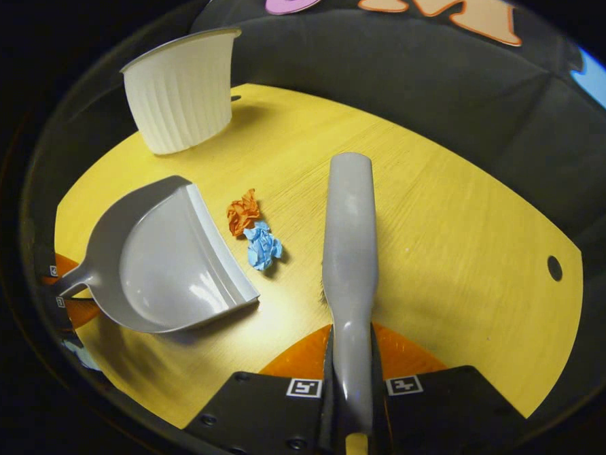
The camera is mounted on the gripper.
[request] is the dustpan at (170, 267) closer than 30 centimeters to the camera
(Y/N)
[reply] Y
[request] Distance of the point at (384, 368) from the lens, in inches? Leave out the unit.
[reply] 2.9
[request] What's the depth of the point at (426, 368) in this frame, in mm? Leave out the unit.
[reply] 65
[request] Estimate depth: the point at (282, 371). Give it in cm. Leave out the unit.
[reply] 7.8
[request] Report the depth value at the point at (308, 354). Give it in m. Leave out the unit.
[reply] 0.091
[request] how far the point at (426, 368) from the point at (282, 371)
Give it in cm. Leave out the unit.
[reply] 6.3
